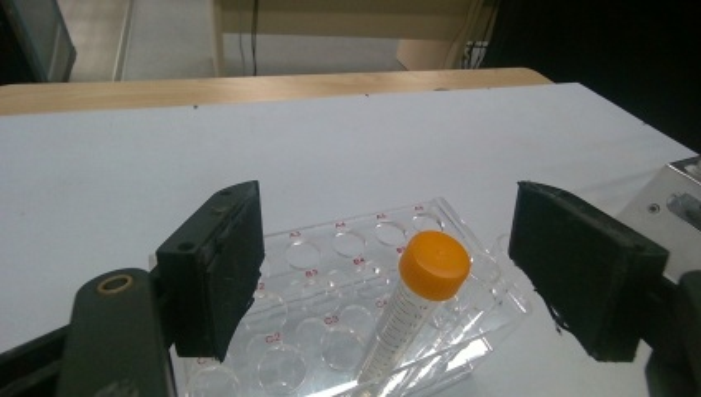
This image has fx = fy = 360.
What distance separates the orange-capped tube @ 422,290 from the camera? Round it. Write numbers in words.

eleven centimetres

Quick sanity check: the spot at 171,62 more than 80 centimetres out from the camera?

yes

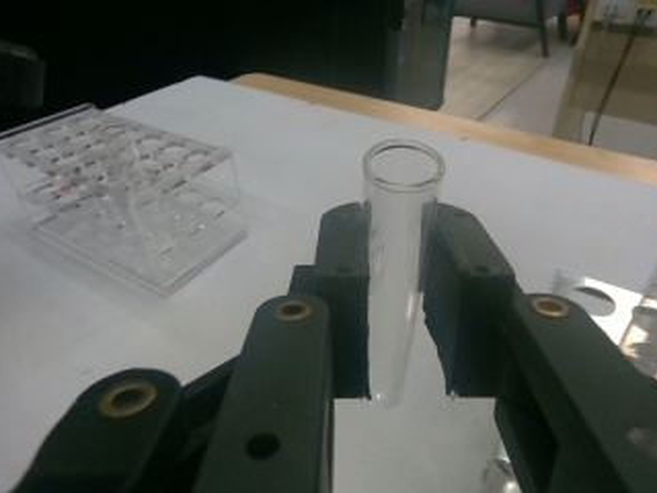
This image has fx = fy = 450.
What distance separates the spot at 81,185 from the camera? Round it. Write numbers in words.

twenty-eight centimetres

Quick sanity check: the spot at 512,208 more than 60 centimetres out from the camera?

no

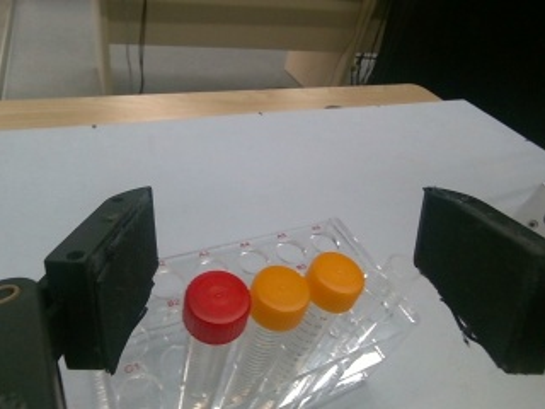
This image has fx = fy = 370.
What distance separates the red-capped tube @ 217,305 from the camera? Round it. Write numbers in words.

eleven centimetres

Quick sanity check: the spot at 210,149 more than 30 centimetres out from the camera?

yes

